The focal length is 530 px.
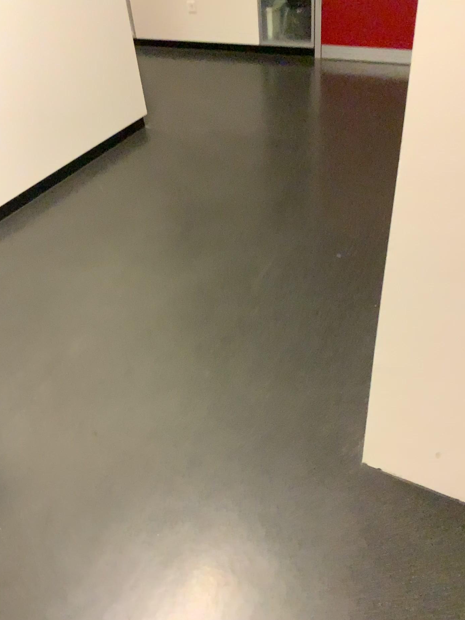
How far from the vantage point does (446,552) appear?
128 centimetres

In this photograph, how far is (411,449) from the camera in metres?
1.36

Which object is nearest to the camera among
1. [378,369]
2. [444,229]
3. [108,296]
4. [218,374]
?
[444,229]

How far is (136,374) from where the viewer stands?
5.95 ft

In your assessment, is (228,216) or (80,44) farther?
(80,44)

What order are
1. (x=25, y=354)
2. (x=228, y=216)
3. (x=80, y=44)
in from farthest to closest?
1. (x=80, y=44)
2. (x=228, y=216)
3. (x=25, y=354)

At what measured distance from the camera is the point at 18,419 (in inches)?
67.4

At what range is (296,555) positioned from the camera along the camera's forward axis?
1.31 metres

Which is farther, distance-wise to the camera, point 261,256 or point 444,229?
point 261,256

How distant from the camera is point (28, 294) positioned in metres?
2.22

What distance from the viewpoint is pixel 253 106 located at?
3.60 meters

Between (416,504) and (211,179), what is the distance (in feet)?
6.51

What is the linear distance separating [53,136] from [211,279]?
1.32 metres

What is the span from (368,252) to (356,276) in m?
0.18

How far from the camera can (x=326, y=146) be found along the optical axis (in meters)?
3.04

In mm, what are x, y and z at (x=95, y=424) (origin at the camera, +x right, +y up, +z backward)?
(-426, -358, -1667)

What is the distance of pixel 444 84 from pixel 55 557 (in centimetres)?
135

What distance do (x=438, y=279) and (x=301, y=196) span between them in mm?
1700

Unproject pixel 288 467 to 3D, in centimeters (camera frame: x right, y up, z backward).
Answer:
(16, -44, -149)

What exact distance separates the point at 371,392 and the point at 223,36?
406cm

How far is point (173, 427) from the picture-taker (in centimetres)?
163

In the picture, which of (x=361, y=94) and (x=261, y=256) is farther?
(x=361, y=94)

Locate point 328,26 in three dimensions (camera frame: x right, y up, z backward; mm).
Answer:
(728, 2142, -4010)
